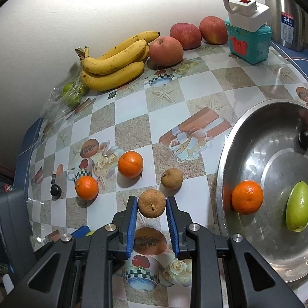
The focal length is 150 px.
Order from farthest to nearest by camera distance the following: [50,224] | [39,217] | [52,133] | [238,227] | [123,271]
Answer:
[52,133]
[39,217]
[50,224]
[123,271]
[238,227]

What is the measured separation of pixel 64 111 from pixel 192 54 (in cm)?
37.9

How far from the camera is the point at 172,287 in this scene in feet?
0.421

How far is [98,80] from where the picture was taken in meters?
0.295

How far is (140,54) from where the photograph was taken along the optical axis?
0.269 m

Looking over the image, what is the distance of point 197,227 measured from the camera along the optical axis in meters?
0.074

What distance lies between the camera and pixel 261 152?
0.152 m

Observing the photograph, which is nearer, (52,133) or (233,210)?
(233,210)

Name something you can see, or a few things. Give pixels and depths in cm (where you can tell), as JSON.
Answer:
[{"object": "steel kettle", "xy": [289, 23]}, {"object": "long green fruit", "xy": [299, 210]}, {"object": "steel tray", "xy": [240, 147], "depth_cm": 15.0}, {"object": "round brown fruit", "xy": [152, 204], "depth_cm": 11.3}, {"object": "teal box", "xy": [249, 45]}]

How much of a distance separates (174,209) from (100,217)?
0.158m

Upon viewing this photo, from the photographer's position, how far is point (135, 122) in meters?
0.244

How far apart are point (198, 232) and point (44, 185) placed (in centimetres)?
39.5

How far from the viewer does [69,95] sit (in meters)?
0.315

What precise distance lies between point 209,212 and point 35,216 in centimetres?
43.3

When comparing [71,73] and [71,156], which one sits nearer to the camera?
[71,156]

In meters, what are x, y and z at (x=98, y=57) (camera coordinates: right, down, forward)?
(-0.161, -0.292, 0.339)

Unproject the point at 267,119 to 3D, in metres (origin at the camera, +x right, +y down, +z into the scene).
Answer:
(0.150, -0.048, 0.146)

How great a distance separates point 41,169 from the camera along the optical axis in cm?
32.9
